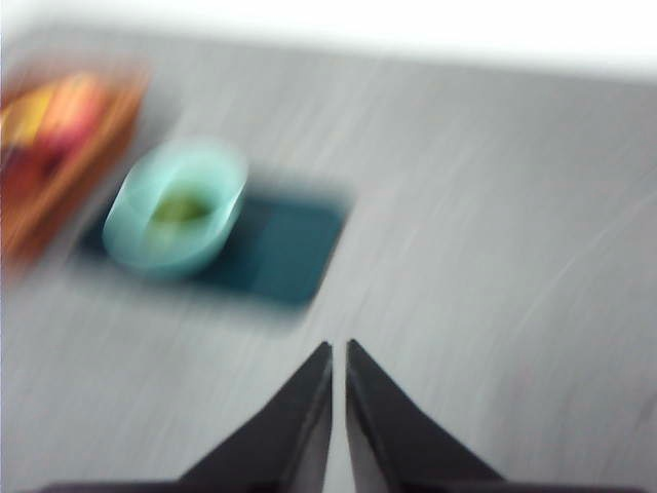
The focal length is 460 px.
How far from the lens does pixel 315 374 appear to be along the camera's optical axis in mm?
101

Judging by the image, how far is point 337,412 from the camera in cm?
37.5

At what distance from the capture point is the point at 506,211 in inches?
20.66

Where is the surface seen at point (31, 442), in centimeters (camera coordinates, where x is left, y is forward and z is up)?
(24.0, 36.3, -15.5)

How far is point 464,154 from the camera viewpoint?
59.8 cm

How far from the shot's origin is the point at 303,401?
8.9 centimetres

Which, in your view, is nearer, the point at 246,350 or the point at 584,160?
the point at 246,350

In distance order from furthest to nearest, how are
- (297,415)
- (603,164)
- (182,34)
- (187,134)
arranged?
(182,34) > (187,134) > (603,164) > (297,415)

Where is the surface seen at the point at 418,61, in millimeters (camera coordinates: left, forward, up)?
(-131, 750, 297)

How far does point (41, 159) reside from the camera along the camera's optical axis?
1.724 ft

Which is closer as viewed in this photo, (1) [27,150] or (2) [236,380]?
(2) [236,380]

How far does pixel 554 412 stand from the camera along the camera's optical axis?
369 mm

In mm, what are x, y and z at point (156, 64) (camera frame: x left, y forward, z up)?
(299, 772, 300)

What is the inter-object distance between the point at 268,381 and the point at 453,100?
49.2 centimetres

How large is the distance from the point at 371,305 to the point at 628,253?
0.272m

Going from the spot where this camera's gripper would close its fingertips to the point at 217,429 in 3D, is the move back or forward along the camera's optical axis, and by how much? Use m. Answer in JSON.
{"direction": "forward", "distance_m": 0.245}

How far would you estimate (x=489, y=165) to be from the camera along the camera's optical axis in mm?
581

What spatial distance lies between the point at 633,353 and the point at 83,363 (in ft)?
1.566

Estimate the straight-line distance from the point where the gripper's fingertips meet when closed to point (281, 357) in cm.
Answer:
29.8

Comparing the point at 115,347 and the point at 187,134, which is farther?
the point at 187,134

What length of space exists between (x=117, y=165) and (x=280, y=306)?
320 millimetres

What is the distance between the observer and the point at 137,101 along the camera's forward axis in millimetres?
590

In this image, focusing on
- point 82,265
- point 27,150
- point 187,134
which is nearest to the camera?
point 82,265

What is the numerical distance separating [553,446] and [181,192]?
1.300 feet

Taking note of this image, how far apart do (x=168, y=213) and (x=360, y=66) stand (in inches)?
17.57

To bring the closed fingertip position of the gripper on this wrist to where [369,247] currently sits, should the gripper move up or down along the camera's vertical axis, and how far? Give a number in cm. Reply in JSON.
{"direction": "up", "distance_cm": 2.8}

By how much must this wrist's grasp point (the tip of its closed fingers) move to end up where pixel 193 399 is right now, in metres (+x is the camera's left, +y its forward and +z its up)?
(0.120, 0.262, -0.098)
